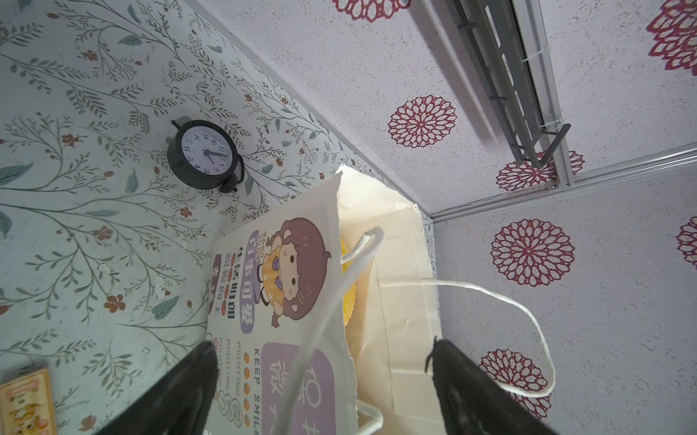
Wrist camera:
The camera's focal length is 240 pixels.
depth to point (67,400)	9.1 in
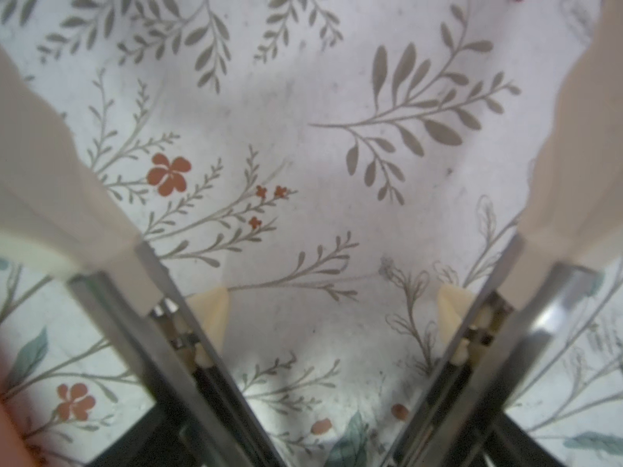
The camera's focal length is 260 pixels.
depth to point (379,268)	3.6 in
